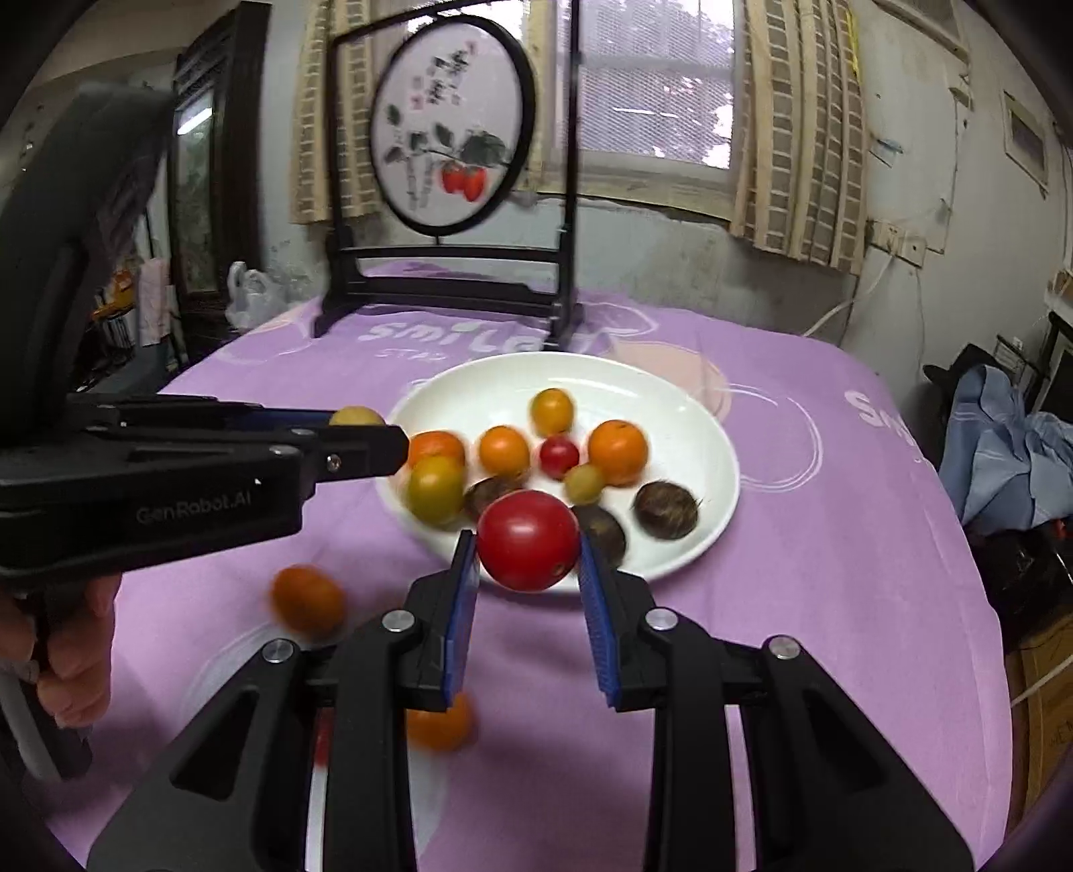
* **the red tomato located at (527, 534) aperture needed:** 29 mm
* **the white plate located at (471, 398) distance from lens:** 356 mm
* **lens-to-dark round fruit located at (664, 510) distance:** 237 mm
